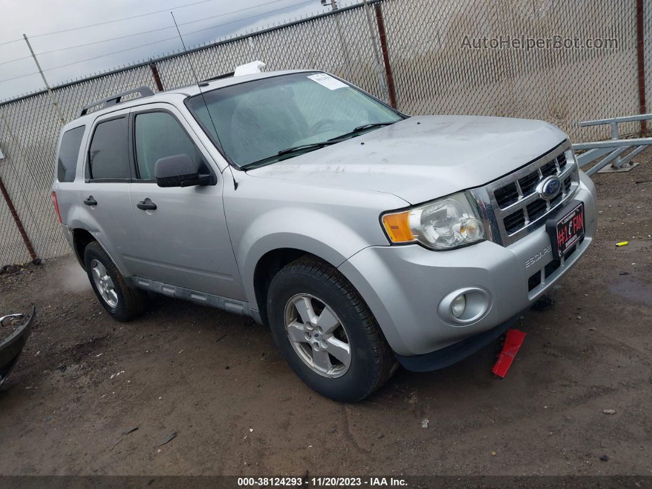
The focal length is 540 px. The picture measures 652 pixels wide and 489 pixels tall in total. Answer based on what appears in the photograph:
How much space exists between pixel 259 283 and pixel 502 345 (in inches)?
61.2

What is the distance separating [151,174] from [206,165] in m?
0.75

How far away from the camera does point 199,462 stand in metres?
2.95

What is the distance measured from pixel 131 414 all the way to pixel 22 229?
632 cm

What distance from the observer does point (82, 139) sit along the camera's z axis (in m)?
4.80

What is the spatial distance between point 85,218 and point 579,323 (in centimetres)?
398

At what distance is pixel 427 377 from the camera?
10.7 feet

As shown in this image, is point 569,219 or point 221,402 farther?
point 221,402

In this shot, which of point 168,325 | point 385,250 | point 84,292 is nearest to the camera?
point 385,250

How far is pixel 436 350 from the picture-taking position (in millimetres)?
2662

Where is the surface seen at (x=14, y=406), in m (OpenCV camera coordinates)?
(-2.35, 1.22, 4.10)

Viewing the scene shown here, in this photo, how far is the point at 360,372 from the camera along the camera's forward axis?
2.87 m

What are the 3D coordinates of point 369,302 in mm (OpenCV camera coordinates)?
(208, 280, 2605)

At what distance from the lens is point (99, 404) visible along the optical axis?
12.6 feet

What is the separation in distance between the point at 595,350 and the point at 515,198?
44.8 inches

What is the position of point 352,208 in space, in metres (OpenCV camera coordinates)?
(0.13, -0.17, 2.61)

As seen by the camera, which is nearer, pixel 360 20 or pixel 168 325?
pixel 168 325

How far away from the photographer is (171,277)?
13.3ft

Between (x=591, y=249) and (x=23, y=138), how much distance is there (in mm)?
7943

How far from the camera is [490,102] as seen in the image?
7348 mm

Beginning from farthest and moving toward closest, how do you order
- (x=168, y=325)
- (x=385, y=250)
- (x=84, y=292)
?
(x=84, y=292) > (x=168, y=325) > (x=385, y=250)

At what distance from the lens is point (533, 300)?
9.00 ft

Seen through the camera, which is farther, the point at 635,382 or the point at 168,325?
the point at 168,325
